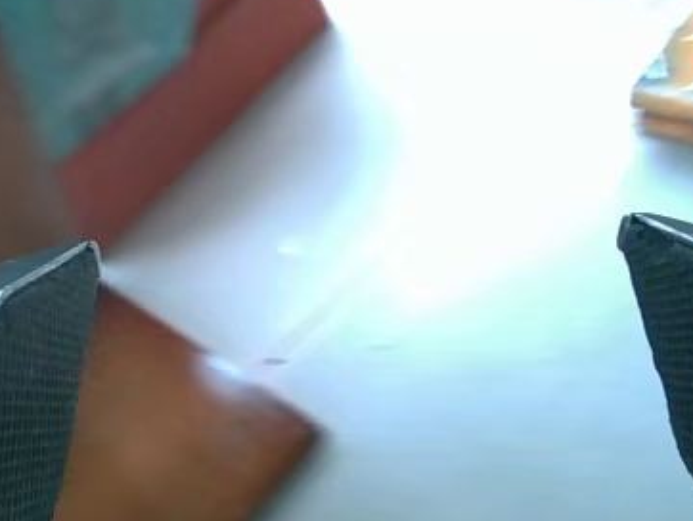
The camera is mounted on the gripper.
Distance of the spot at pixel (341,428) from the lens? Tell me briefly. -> I'd estimate 24.9 cm.
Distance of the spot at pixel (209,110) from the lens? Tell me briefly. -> I'd estimate 41.9 cm.
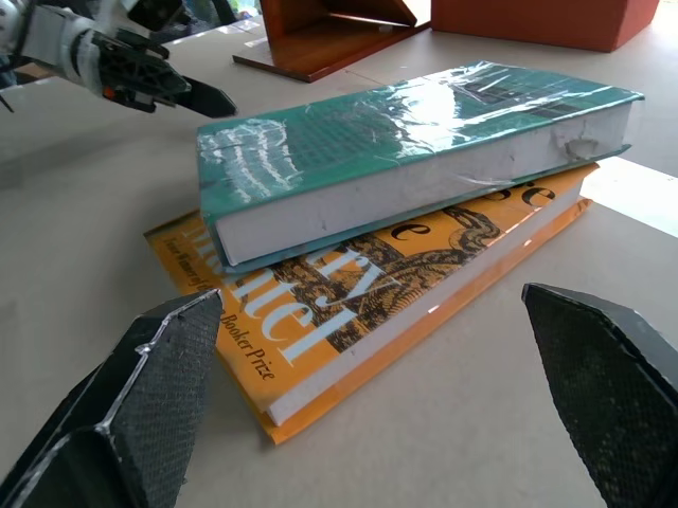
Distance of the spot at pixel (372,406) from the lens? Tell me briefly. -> I'd estimate 17.6 cm.
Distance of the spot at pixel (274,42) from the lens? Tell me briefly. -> I'd estimate 56.1 cm.
